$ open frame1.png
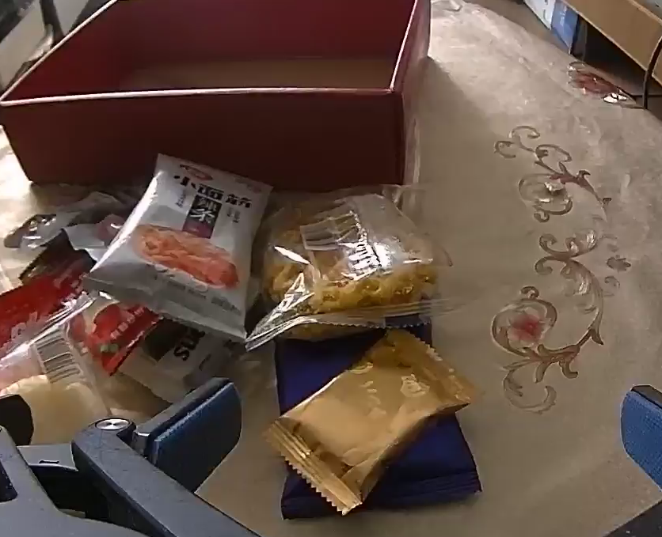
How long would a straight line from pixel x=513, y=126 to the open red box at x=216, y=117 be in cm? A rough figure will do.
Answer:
19
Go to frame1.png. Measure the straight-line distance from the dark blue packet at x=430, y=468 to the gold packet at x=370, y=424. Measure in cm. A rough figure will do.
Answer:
3
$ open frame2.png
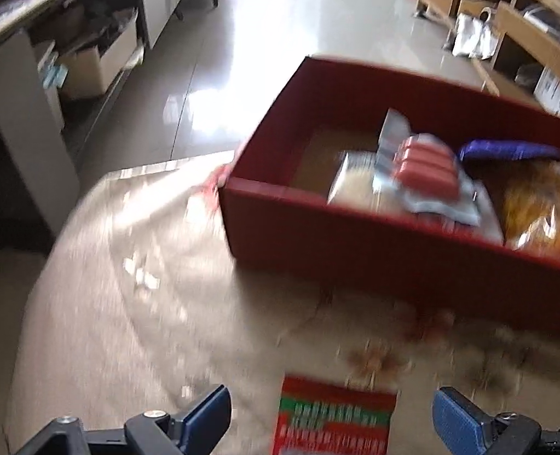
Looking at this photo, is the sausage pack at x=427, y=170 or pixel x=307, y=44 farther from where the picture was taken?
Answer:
pixel x=307, y=44
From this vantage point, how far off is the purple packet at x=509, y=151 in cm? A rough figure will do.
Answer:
24
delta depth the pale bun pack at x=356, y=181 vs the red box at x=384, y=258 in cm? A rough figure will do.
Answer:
3
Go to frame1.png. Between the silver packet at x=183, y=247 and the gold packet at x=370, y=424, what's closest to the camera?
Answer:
gold packet
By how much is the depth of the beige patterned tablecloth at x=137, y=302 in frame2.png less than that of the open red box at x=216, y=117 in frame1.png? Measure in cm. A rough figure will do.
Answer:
7
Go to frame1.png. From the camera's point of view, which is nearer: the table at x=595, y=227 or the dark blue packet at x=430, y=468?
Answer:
dark blue packet
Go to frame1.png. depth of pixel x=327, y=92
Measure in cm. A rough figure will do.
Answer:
29
